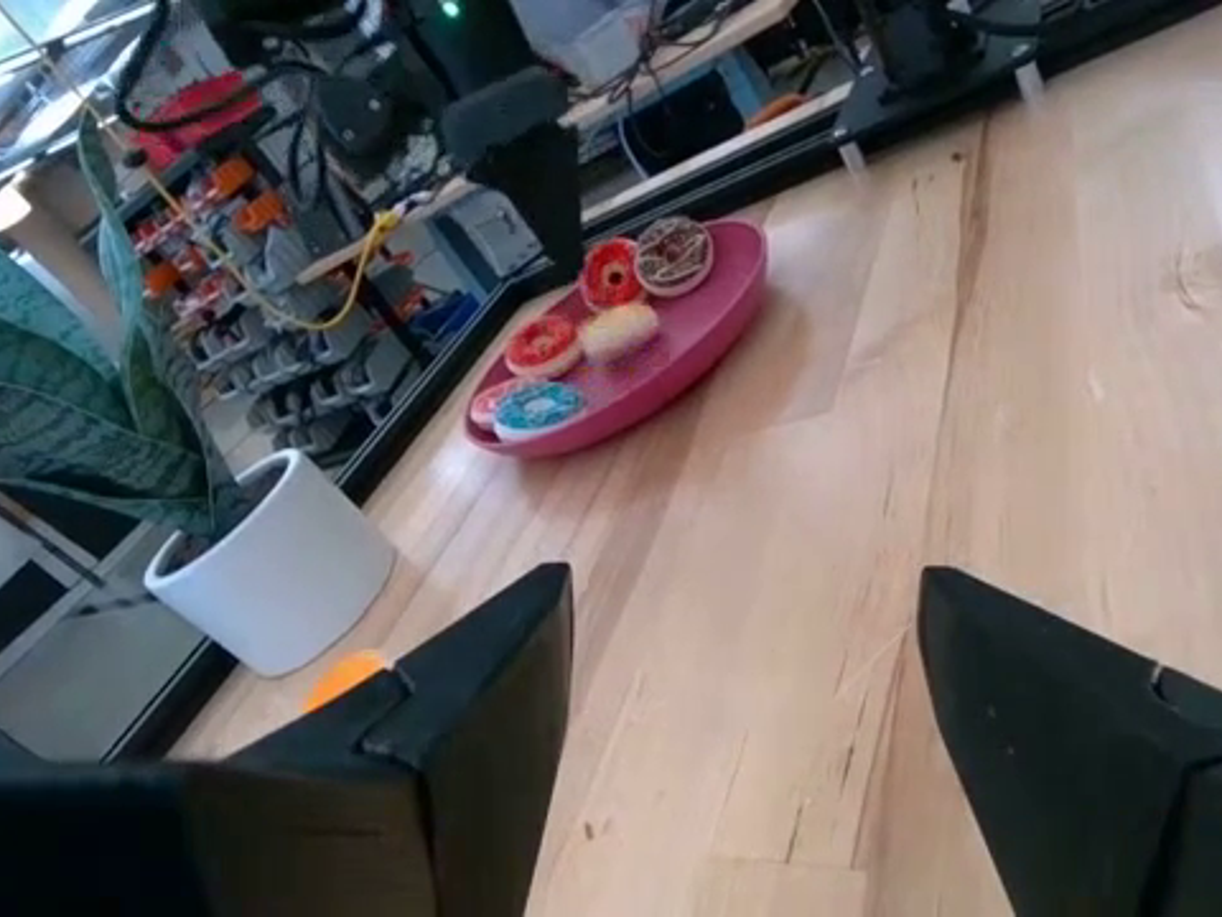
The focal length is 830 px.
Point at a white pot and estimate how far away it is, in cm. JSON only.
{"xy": [276, 589], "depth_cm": 38.8}
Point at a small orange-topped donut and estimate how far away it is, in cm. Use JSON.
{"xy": [609, 284], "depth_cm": 52.4}
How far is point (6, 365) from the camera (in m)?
0.336
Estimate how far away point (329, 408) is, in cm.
303.1
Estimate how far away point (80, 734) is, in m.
2.551
